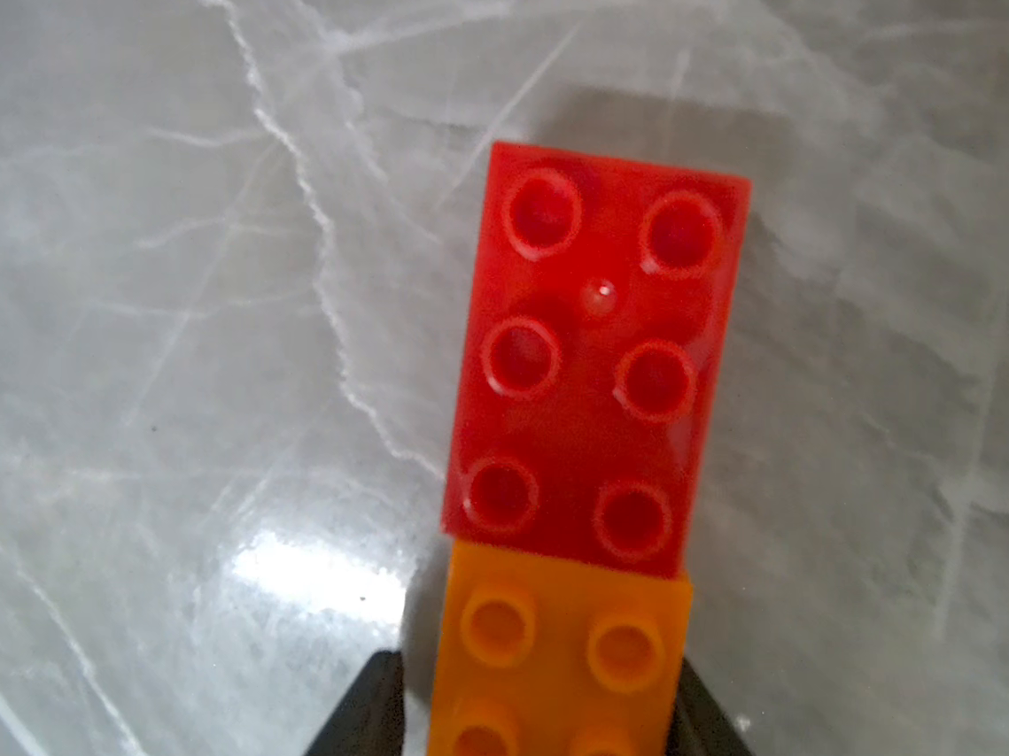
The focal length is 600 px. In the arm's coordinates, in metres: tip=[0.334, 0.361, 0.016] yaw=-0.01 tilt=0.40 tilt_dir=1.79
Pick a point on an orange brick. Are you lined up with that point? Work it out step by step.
Orange brick: pixel (554, 739)
Going straight down, the gripper lands at: (527, 687)
Gap right in the picture ≈ 0.005 m
Gap up in the picture ≈ 0.003 m
Picture right, in the arm's axes = (cos(yaw), sin(yaw)) = (cos(-0.01), sin(-0.01)) = (1.000, -0.010)
Picture up, in the arm's axes = (-sin(yaw), cos(yaw)) = (0.010, 1.000)
Move = gap right × picture right + gap up × picture up = 0.005 × (1.000, -0.010) + 0.003 × (0.010, 1.000) = (0.005, 0.003) m
Goal = tip + move = (0.334, 0.361) + (0.005, 0.003) = (0.339, 0.364) m
Length of the move = √(0.005² + 0.003²) = 0.006 m
Lined up (within 0.02 m)? 0.006 < 0.02, so yes
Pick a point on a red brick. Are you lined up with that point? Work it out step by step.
Red brick: pixel (601, 360)
Going straight down, the gripper lands at: (527, 687)
Gap right in the picture ≈ 0.010 m
Gap up in the picture ≈ 0.050 m
Picture right, in the arm's axes = (cos(yaw), sin(yaw)) = (cos(-0.01), sin(-0.01)) = (1.000, -0.010)
Picture up, in the arm's axes = (-sin(yaw), cos(yaw)) = (0.010, 1.000)
Move = gap right × picture right + gap up × picture up = 0.010 × (1.000, -0.010) + 0.050 × (0.010, 1.000) = (0.011, 0.050) m
Goal = tip + move = (0.334, 0.361) + (0.011, 0.050) = (0.345, 0.411) m
Length of the move = √(0.011² + 0.050²) = 0.051 m
Lined up (within 0.02 m)? 0.051 ≥ 0.02, so no
